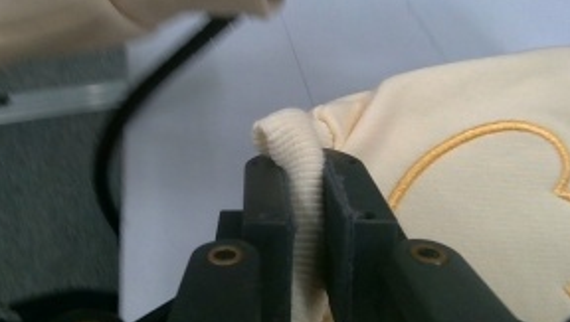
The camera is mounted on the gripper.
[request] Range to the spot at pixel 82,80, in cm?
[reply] Close to 115.2 centimeters.
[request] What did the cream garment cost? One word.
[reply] Unknown
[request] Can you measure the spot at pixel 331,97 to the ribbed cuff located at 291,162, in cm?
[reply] 15.3 centimeters
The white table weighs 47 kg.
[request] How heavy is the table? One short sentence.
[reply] The table weighs 47 kg.
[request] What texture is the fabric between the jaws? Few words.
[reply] Fine parallel ribs
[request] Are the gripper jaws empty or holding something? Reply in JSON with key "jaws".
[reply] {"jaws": "holding something"}
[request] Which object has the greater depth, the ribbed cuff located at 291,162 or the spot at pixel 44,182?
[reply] The spot at pixel 44,182 is further.
